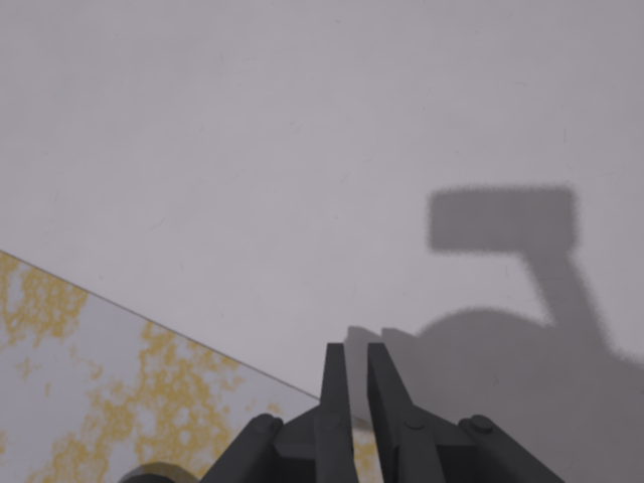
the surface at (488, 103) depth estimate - 15.5cm
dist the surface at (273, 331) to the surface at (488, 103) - 14.0cm
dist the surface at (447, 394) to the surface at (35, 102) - 27.1cm
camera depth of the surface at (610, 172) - 13.9cm
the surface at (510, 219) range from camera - 14.2cm
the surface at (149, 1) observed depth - 20.6cm
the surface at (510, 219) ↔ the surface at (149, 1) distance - 23.5cm
